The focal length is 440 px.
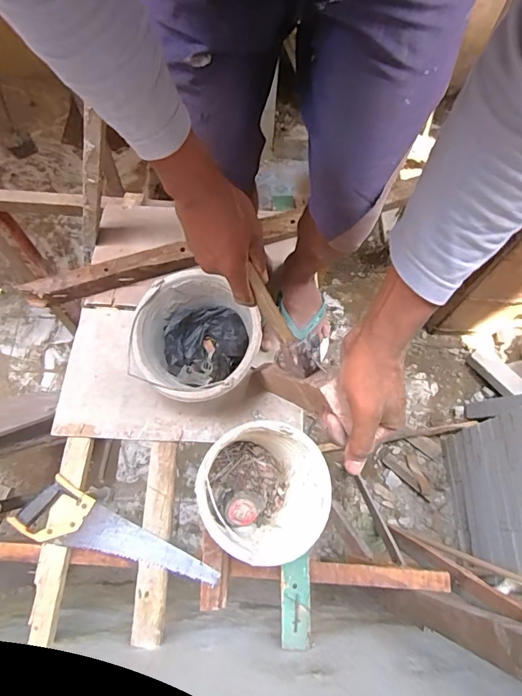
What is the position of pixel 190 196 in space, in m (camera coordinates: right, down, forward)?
(-0.070, -0.150, 0.432)

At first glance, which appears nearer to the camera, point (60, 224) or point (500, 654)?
point (500, 654)

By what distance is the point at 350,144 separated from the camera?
52.2 centimetres

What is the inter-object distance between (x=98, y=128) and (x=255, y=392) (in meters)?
0.60

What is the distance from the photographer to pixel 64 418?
36.77 inches

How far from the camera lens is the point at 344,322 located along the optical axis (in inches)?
91.12

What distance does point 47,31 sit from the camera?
293 millimetres

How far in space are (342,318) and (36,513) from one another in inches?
70.16

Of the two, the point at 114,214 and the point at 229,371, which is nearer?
the point at 229,371

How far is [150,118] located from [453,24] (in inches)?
12.60

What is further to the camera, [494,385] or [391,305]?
[494,385]

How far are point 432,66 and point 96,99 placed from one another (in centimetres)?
33.8

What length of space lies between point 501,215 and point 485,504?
1729 mm

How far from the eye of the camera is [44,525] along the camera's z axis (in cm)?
85.3

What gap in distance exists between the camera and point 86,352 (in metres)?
1.00

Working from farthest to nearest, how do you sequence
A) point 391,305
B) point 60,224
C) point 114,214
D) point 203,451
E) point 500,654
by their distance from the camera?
1. point 60,224
2. point 203,451
3. point 114,214
4. point 500,654
5. point 391,305

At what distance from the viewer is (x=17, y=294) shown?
235.0cm

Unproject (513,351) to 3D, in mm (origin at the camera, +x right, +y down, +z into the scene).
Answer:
(1275, 17, 2203)

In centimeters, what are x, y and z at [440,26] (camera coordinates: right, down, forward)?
(17.7, -31.7, 42.9)

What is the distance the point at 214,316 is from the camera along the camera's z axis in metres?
0.92

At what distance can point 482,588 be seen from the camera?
2.835 ft

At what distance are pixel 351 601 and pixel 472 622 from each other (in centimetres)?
78.0

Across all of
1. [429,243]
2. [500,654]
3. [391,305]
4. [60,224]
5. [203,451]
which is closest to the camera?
[429,243]
